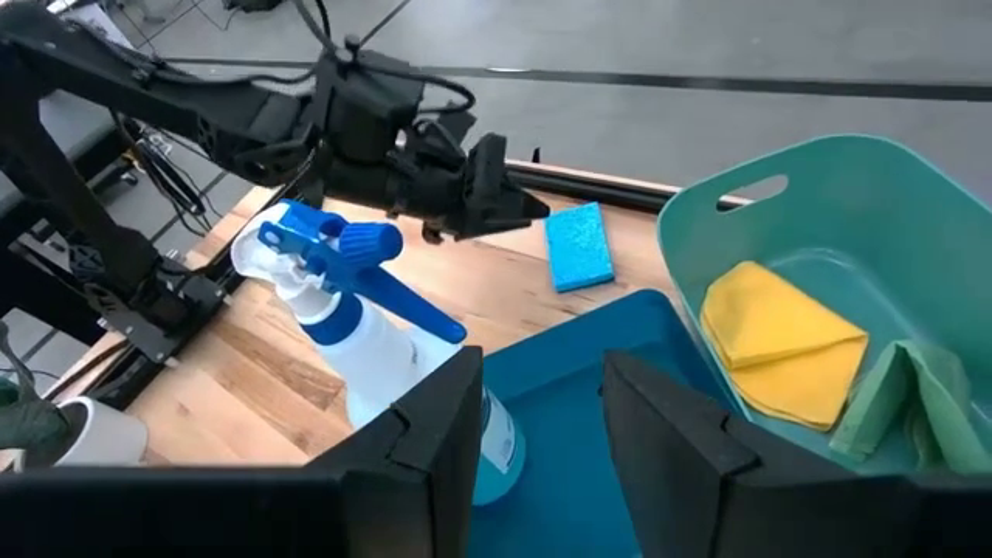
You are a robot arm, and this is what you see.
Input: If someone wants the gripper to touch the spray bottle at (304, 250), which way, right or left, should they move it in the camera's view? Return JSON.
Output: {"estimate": "left"}
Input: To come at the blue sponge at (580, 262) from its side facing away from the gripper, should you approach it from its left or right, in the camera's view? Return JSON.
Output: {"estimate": "right"}
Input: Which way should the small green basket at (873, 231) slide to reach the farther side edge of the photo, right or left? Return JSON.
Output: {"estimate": "left"}
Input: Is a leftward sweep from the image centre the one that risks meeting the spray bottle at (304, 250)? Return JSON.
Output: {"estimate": "yes"}
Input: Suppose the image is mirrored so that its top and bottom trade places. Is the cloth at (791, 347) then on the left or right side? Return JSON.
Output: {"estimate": "right"}
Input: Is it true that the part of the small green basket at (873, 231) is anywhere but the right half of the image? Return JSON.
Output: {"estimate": "no"}
